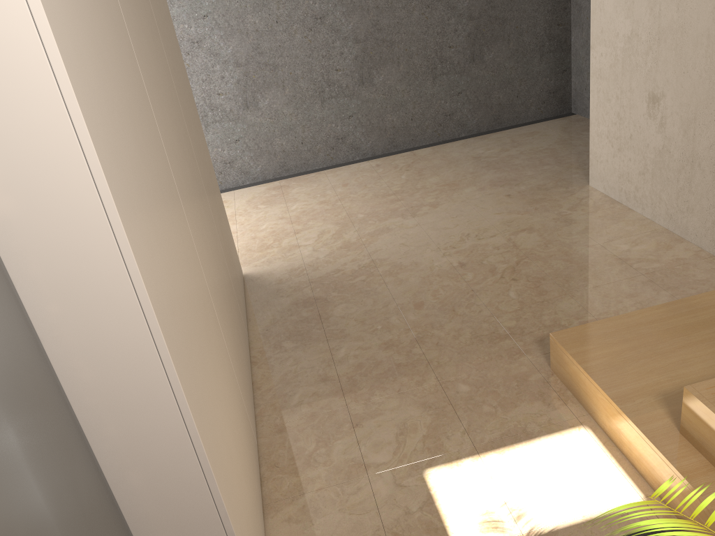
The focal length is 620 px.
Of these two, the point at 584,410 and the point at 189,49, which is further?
the point at 189,49

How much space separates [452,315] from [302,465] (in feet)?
3.65

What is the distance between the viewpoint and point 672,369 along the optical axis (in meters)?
2.18

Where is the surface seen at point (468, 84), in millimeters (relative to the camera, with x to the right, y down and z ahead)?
(986, -1623, 5482)

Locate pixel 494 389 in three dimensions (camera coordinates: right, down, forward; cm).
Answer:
(55, 49, 251)

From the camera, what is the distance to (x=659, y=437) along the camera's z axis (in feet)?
6.27

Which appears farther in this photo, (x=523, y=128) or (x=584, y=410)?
(x=523, y=128)

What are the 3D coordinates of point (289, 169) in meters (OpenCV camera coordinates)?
(-0.60, -0.87, 5.48)

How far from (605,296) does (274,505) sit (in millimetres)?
1828

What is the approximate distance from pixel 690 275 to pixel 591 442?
4.24ft

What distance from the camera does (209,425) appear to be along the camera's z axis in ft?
5.00

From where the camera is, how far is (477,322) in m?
2.95

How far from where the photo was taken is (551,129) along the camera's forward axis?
5.42 meters

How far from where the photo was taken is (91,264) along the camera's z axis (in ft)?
3.83

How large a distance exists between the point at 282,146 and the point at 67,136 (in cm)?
440

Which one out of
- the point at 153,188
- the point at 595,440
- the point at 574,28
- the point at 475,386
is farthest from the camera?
the point at 574,28

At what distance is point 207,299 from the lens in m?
2.03

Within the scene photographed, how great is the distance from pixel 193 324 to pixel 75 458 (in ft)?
1.69

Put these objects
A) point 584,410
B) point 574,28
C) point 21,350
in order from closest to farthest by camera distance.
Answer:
point 21,350 < point 584,410 < point 574,28

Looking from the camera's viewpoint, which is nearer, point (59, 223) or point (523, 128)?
point (59, 223)

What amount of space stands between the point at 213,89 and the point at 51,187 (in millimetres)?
4236

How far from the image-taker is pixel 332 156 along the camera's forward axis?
5.51 meters

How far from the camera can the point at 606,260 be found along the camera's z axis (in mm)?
3267
